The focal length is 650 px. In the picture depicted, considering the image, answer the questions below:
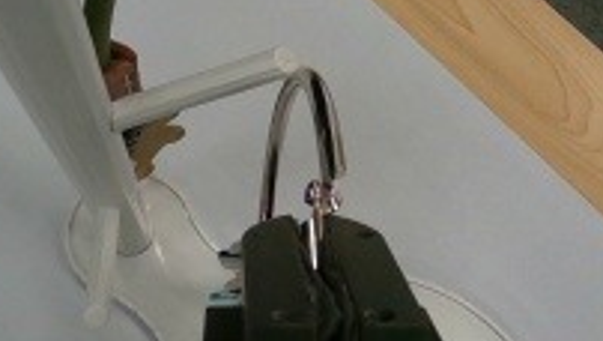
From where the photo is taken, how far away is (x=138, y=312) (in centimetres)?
27.2

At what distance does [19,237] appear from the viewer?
28.8cm

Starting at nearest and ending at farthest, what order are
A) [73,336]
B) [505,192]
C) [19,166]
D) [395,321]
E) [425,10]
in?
[395,321] < [73,336] < [19,166] < [505,192] < [425,10]

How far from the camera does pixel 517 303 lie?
0.31 m

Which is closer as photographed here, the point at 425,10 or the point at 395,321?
the point at 395,321

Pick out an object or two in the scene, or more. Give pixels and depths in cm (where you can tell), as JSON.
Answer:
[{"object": "white peg", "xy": [204, 94], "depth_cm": 15.8}, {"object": "key ring", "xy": [305, 142]}]

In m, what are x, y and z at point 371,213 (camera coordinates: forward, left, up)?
(0.313, -0.033, -0.021)

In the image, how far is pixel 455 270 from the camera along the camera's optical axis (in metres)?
0.31

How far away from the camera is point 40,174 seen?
29.9 cm

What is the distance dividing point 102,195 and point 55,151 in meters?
0.04

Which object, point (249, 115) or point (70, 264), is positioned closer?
point (70, 264)

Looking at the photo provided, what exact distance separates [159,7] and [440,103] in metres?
0.15

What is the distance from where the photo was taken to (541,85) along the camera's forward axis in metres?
0.37

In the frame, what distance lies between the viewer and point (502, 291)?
1.011 ft

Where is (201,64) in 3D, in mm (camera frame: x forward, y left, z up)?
(327, 50, 52)

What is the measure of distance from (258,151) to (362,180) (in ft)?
0.17

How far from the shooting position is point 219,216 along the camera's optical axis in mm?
301

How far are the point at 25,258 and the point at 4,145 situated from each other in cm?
5.7
